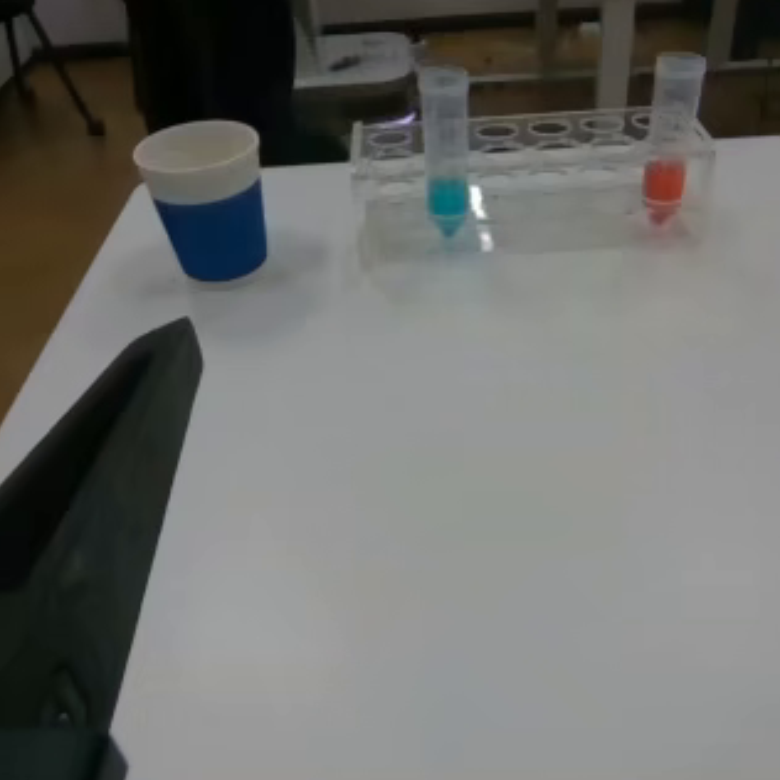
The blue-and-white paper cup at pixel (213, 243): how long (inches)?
roughly 4.0 inches
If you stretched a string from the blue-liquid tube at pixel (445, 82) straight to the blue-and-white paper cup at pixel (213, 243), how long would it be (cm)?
roughly 17.8 centimetres
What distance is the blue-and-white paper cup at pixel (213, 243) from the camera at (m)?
roughly 0.510 metres
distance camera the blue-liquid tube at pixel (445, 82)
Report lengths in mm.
roughly 492 millimetres
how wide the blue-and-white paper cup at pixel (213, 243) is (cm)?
roughly 6.3 centimetres
